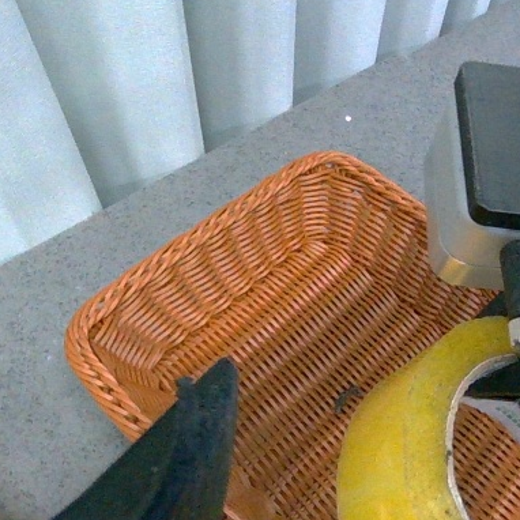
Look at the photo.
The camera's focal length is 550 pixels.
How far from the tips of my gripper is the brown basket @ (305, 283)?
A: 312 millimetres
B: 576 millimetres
A
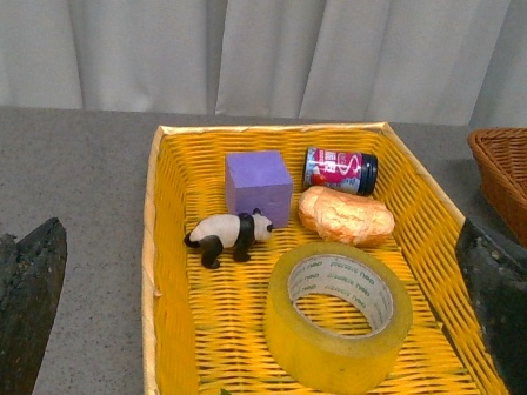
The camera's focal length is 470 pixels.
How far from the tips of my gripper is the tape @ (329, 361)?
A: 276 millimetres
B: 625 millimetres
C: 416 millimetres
A
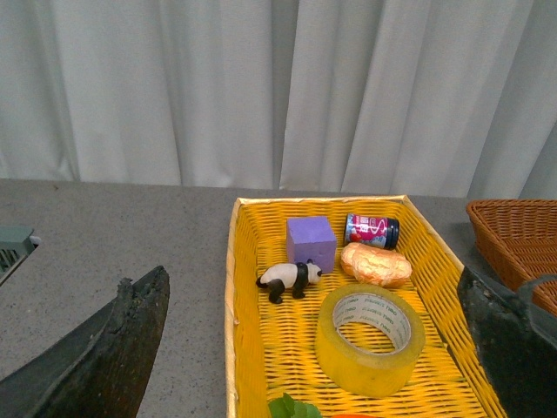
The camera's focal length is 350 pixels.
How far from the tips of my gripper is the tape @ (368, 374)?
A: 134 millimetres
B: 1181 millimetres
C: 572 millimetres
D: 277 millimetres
D
